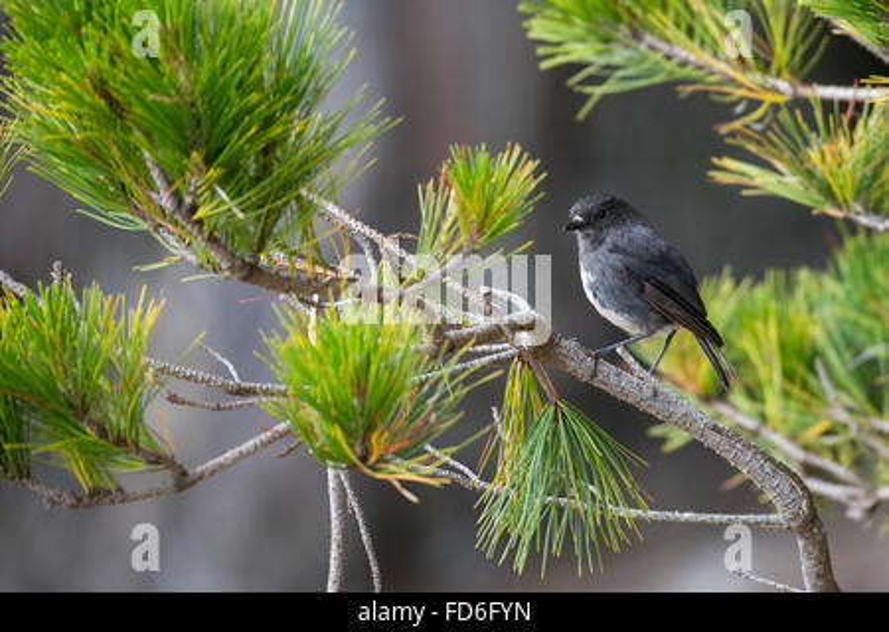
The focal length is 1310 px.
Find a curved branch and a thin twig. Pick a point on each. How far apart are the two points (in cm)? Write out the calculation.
Curved branch: at (720, 445), depth: about 87.6 cm
Thin twig: at (623, 512), depth: about 86.3 cm
Offset across the image: about 7.9 cm
Depth offset = 87.6 - 86.3 = 1.3 cm
Straight-line distance = sqrt(offset across the image^2 + depth offset^2) = sqrt(7.9^2 + 1.3^2) = 8.0 cm
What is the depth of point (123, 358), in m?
0.73
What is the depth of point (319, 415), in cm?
68.9
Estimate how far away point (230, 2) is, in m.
0.69
